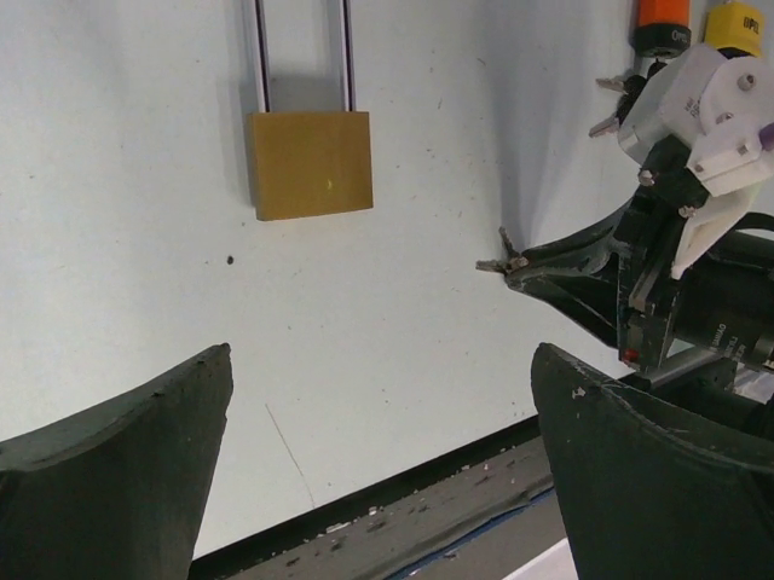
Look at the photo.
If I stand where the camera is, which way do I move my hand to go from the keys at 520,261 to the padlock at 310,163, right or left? left
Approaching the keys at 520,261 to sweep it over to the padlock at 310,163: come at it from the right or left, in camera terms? right
